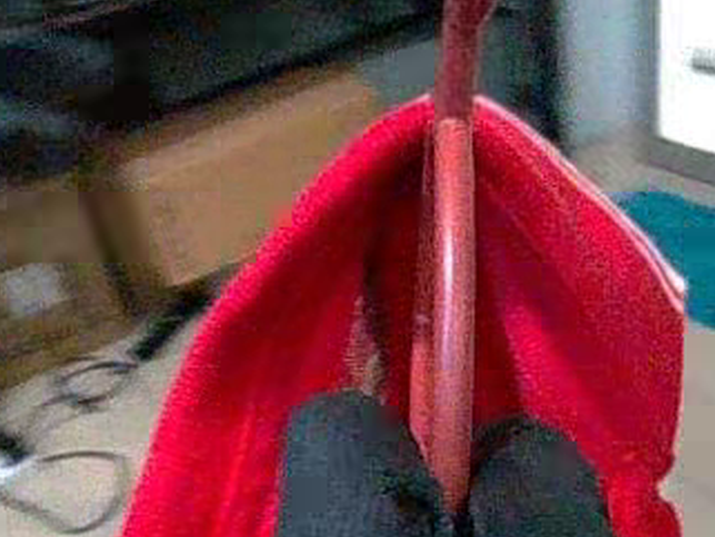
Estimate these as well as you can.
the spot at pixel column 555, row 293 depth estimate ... 12.3cm.
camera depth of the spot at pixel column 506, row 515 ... 7.2cm.
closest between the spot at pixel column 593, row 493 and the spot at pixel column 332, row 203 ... The spot at pixel column 593, row 493.
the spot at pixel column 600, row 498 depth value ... 7.7cm.
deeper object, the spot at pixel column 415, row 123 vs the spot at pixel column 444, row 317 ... The spot at pixel column 415, row 123.
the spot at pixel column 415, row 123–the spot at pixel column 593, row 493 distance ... 6.3cm.
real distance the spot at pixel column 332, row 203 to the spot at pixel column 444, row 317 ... 3.6cm.
